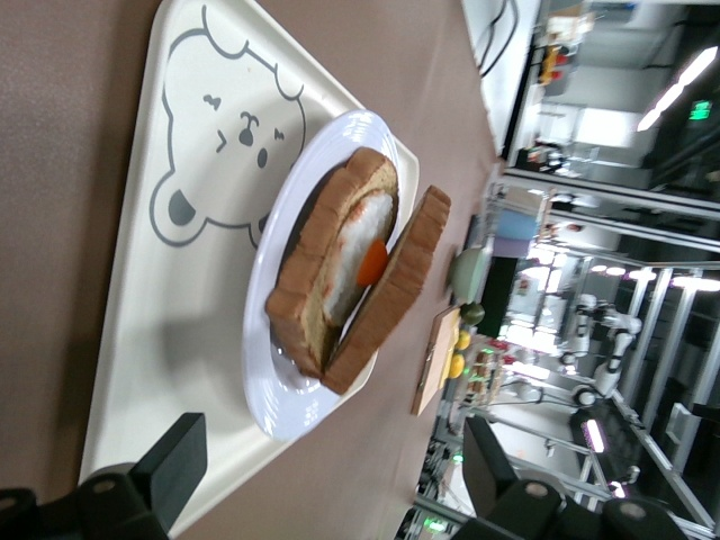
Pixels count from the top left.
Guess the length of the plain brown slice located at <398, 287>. 14.3 centimeters.
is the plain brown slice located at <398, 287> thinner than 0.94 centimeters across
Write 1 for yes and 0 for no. 0
